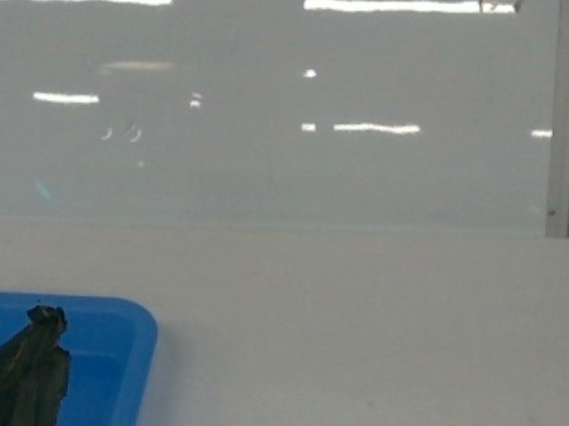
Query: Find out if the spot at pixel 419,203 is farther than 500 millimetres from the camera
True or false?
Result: true
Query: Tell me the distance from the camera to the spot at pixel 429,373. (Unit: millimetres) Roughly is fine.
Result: 474 millimetres
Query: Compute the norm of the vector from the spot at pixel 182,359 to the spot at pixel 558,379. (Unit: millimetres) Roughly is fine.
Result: 242 millimetres
